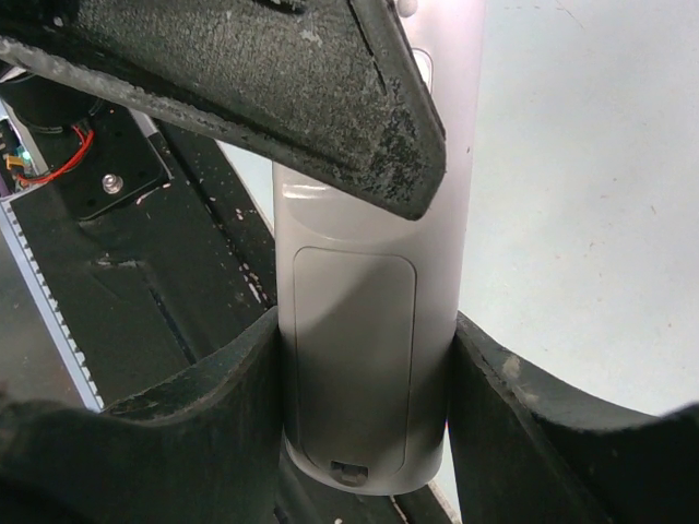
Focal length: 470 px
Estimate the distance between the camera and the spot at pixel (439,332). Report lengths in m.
0.107
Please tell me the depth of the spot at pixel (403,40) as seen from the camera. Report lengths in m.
0.071
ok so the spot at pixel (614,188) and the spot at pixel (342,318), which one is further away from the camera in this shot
spot at pixel (614,188)
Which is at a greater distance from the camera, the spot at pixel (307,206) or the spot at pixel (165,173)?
spot at pixel (165,173)
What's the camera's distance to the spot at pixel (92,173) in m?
0.344
